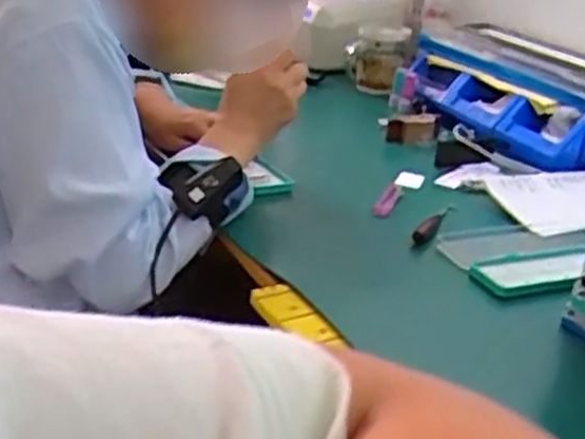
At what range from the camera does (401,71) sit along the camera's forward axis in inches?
55.01

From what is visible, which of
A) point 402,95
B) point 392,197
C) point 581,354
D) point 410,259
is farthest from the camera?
point 402,95

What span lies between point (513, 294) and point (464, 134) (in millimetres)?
394

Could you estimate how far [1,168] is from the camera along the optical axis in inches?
33.99

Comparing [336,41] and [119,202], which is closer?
[119,202]

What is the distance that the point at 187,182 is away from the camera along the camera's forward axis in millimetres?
844

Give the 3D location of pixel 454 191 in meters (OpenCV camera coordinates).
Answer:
(0.208, -0.036, 1.044)

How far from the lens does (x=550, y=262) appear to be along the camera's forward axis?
83.5cm

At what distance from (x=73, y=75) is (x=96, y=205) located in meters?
0.13

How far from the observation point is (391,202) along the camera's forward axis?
37.99 inches

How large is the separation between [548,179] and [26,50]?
24.96 inches

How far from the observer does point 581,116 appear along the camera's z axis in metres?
1.10

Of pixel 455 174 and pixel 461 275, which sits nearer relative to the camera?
pixel 461 275

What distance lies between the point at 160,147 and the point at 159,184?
298 mm

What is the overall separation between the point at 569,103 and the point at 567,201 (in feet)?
0.59

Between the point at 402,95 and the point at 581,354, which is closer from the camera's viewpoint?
the point at 581,354

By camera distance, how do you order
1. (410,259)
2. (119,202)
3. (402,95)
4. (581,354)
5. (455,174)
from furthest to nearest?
(402,95) → (455,174) → (410,259) → (119,202) → (581,354)

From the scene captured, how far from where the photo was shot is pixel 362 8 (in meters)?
1.63

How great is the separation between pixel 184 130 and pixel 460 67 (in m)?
0.50

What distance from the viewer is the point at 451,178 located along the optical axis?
3.493 ft

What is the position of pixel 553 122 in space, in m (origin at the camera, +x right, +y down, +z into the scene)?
(0.364, -0.134, 1.132)

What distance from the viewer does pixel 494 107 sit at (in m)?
1.21

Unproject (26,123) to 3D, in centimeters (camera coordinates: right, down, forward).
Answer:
(-25.3, -9.1, 78.0)
